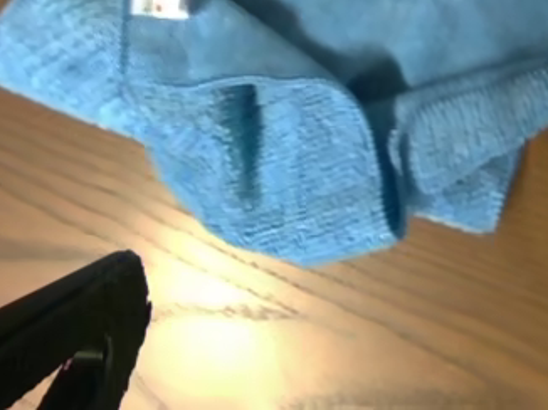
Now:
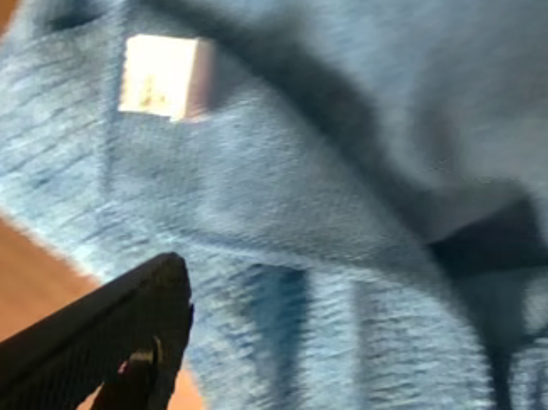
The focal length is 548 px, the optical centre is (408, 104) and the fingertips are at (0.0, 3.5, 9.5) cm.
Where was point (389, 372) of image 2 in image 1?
[315, 141]
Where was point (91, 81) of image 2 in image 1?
[103, 2]
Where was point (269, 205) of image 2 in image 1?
[236, 56]
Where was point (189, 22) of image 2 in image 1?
out of view
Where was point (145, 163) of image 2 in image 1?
[150, 45]
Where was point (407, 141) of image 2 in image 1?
[318, 26]
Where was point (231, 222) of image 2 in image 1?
[211, 69]
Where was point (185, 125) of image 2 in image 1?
[175, 21]
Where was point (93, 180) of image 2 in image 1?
[111, 62]
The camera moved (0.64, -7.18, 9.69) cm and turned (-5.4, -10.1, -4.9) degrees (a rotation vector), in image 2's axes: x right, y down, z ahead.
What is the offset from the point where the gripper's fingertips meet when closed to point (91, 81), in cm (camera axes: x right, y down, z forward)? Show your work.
Match in image 1: (103, 2)
Lens distortion: small
Corrected for the turn = (103, 2) rotated by (5.4, 10.1, 4.9) degrees = (225, -63)
Shift in y = -63 − 81 = -144 px
Pixels from centre = -63 − 104 = -167 px
Depth = (focal length × move down − pixels from centre × move ahead) ÷ shift = (548 × (-7.18) − (-167) × 9.69) ÷ (-144) = (-3934.64 − (-1618.23)) ÷ (-144) = -2316.41 ÷ (-144) = 16.1 cm
Right of the camera = (x − centre x) × depth ÷ focal length = (91 − 408) × 16.1 ÷ 548 = -9.3 cm
Down from the camera = (y − centre y) × depth ÷ focal length = (81 − 104) × 16.1 ÷ 548 = -0.7 cm
From the fingertips = (right, down, depth) − fingertips = (-9.3, -0.7, 16.1) − (0.0, 3.5, 9.5) = (-9.3, -4.2, 6.6) cm
Is that point where the fingertips would close? no
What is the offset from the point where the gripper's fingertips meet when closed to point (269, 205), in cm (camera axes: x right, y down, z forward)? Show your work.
Match in image 1: (236, 56)
Lens distortion: small
Corrected for the turn = (236, 56) rotated by (5.4, 10.1, 4.9) degrees = (343, -4)
Shift in y = -4 − 205 = -209 px
Pixels from centre = -4 − 104 = -108 px
Depth = (focal length × move down − pixels from centre × move ahead) ÷ shift = (548 × (-7.18) − (-108) × 9.69) ÷ (-209) = (-3934.64 − (-1046.52)) ÷ (-209) = -2888.12 ÷ (-209) = 13.8 cm
Right of the camera = (x − centre x) × depth ÷ focal length = (269 − 408) × 13.8 ÷ 548 = -3.5 cm
Down from the camera = (y − centre y) × depth ÷ focal length = (205 − 104) × 13.8 ÷ 548 = 2.5 cm
From the fingertips = (right, down, depth) − fingertips = (-3.5, 2.5, 13.8) − (0.0, 3.5, 9.5) = (-3.5, -1.0, 4.3) cm
Is that point where the fingertips would close? no
